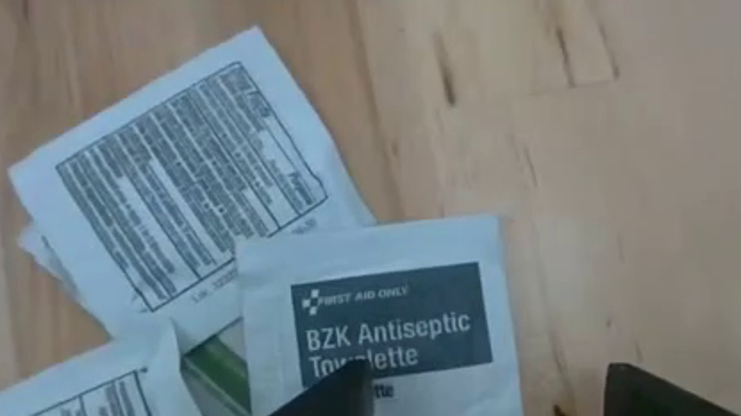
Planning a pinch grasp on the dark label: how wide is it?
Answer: 0.8in
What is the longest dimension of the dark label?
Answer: 1.5in
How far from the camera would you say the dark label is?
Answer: 4.6in
